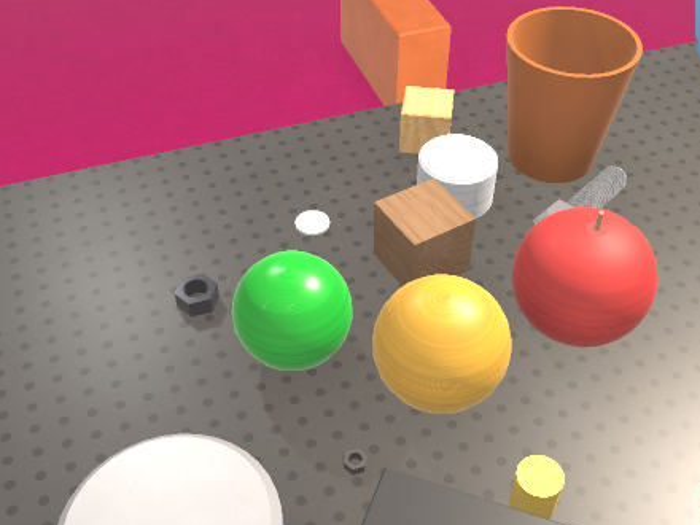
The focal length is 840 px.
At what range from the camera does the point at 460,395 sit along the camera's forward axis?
35.6 centimetres

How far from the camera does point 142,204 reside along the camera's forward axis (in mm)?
496

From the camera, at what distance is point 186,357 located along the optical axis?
41.6 centimetres

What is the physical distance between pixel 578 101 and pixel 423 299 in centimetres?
17.0

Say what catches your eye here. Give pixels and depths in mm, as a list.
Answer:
- cylinder (460, 169): 470 mm
- coin (312, 223): 481 mm
- cube (422, 233): 422 mm

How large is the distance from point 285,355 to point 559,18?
0.882ft

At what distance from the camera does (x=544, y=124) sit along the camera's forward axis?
475mm

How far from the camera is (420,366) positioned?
35.2 centimetres

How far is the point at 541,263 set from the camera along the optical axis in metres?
0.386

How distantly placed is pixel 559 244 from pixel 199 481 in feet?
0.623

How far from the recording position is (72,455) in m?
0.377

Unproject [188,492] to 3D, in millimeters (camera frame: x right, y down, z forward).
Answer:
(-62, 89, 325)

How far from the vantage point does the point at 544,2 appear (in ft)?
7.555

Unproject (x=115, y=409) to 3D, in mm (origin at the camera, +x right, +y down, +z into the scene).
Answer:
(-109, 69, 394)
